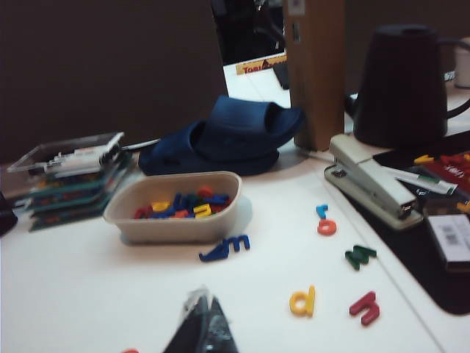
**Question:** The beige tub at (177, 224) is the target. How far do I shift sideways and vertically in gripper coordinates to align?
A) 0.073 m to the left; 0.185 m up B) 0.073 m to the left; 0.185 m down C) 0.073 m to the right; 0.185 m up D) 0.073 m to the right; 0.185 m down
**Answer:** B)

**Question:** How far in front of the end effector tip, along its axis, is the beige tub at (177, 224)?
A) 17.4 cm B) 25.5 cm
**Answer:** B)

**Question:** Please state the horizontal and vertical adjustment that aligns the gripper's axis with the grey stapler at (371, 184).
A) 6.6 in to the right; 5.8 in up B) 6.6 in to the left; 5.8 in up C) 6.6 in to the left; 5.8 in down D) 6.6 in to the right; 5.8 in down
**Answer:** D)

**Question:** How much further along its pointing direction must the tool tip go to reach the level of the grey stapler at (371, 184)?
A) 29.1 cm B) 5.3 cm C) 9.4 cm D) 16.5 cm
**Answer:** A)

